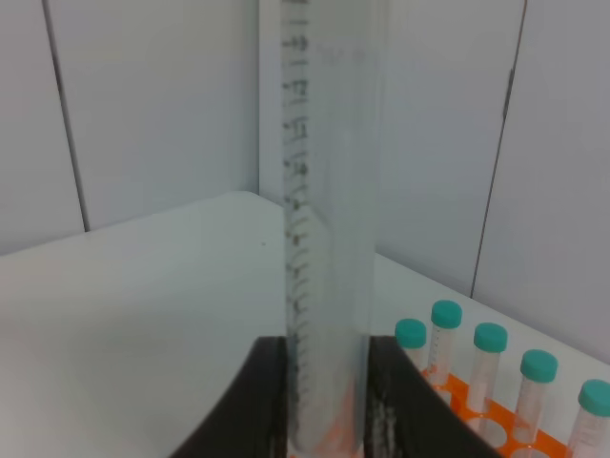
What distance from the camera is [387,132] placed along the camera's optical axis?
0.690 meters

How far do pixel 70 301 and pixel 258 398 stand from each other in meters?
0.555

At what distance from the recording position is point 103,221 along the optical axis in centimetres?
74.0

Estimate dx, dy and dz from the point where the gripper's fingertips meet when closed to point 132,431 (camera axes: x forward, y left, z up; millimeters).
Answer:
(313, 132, -117)

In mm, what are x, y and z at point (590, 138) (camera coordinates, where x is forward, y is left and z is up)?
(507, -251, 82)

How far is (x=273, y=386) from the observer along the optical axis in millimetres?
91

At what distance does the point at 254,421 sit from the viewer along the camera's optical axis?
8.1cm

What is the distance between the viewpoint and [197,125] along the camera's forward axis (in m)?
0.788

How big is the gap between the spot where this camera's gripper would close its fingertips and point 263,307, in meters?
0.479

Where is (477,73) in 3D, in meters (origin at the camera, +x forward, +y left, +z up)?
(0.577, -0.174, 0.159)

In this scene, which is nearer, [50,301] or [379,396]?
[379,396]

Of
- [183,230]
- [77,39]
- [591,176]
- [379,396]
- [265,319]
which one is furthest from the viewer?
[183,230]

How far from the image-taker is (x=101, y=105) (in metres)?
0.684

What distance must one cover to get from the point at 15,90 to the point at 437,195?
0.473 meters

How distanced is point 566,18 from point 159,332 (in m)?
0.460

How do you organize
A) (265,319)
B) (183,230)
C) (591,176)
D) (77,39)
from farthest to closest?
(183,230)
(77,39)
(265,319)
(591,176)

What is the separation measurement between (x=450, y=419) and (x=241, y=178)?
2.664 ft

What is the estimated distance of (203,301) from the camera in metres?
0.601

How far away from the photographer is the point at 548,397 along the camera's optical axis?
107 millimetres

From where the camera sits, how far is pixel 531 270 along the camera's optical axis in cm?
58.3

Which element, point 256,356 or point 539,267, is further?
point 539,267

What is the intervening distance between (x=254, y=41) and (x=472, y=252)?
42.2 centimetres

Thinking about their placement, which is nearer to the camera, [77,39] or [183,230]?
[77,39]

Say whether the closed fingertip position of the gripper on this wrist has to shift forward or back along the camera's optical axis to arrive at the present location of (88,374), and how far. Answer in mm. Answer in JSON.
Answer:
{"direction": "back", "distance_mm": 20}

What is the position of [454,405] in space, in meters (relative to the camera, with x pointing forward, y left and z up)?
(0.423, -0.110, -0.126)

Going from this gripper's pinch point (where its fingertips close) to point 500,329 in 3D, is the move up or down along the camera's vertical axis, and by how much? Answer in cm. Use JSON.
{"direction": "down", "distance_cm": 3.4}
